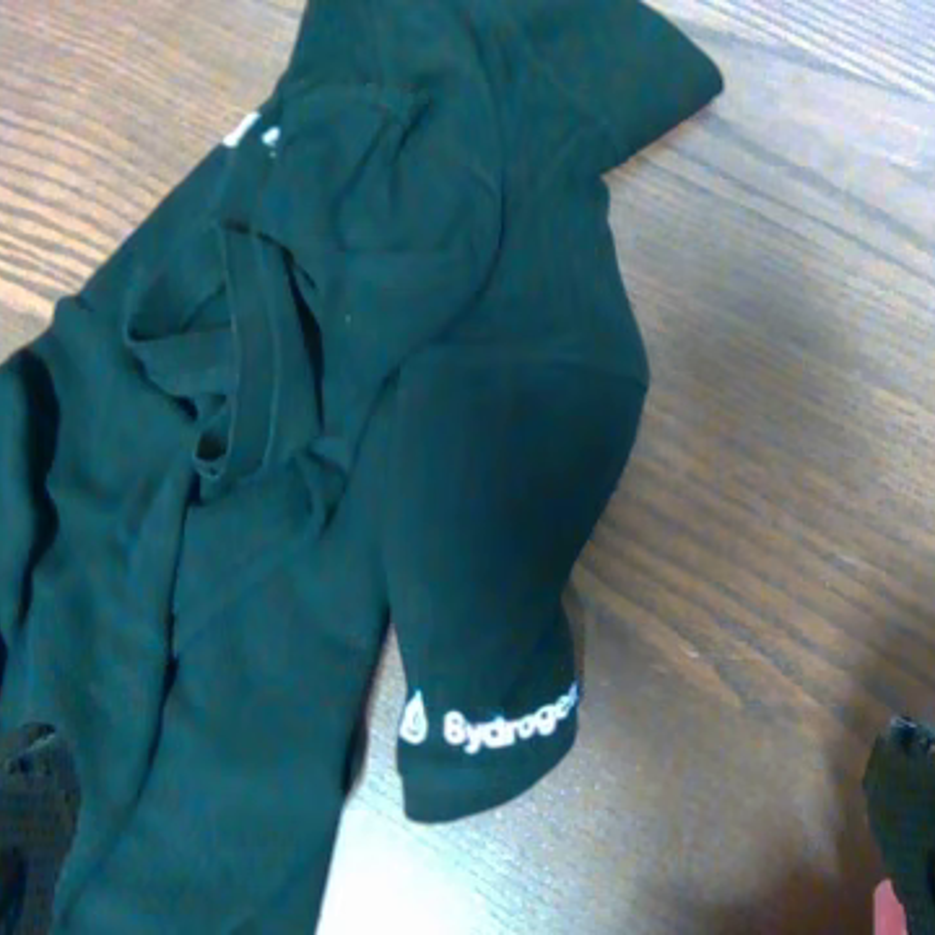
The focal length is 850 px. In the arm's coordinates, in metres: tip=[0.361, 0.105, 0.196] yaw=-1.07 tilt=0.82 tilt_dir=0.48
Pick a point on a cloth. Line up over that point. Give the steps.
Cloth: pixel (289, 455)
Spot straight below the gripper: (462, 780)
Offset right in the picture: about -0.062 m
Offset up in the picture: about 0.107 m
Picture right, in the arm's axes = (cos(yaw), sin(yaw)) = (cos(-1.07), sin(-1.07)) = (0.480, -0.877)
Picture up, in the arm's axes = (-sin(yaw), cos(yaw)) = (0.877, 0.480)
Move = offset right * picture right + offset up * picture up = -0.062 * (0.480, -0.877) + 0.107 * (0.877, 0.480) = (0.064, 0.106) m
Target = tip + move = (0.361, 0.105) + (0.064, 0.106) = (0.425, 0.211) m
Length of the move = sqrt(0.064^2 + 0.106^2) = 0.124 m
Lined up to begin with (within 0.02 m)? 0.124 >= 0.02, so no
